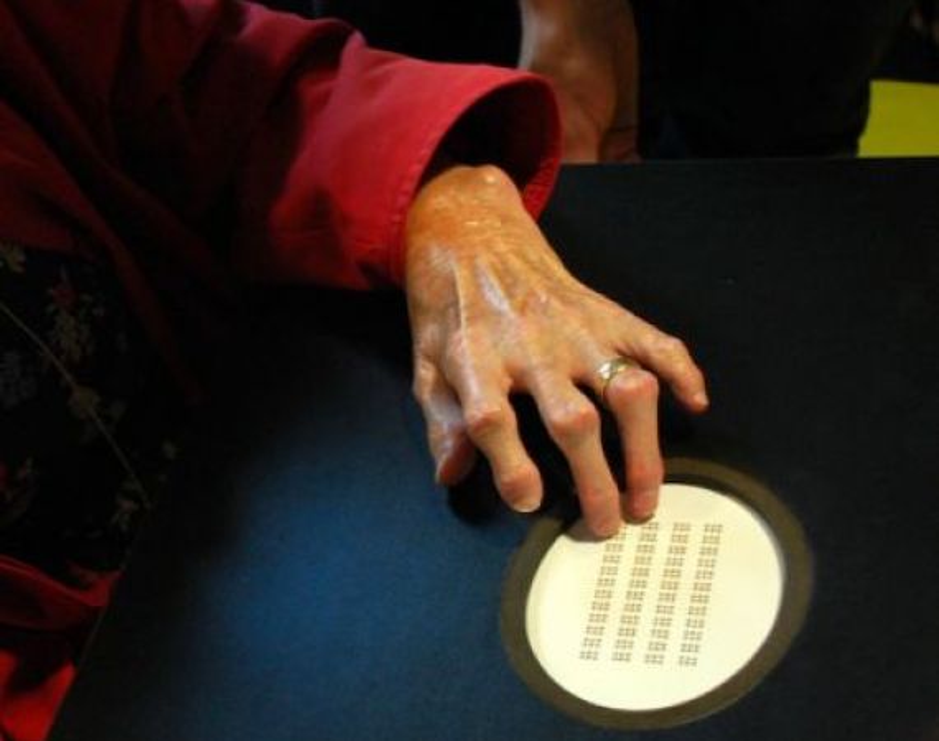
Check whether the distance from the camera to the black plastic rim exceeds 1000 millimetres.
No

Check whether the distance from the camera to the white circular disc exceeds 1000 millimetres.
No

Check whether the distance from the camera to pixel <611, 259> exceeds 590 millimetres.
Yes

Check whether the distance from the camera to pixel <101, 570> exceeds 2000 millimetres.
No

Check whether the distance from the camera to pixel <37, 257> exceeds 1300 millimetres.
No

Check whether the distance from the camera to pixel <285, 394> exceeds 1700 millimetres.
No

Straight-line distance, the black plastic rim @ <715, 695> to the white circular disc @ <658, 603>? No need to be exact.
Just about 58 millimetres.

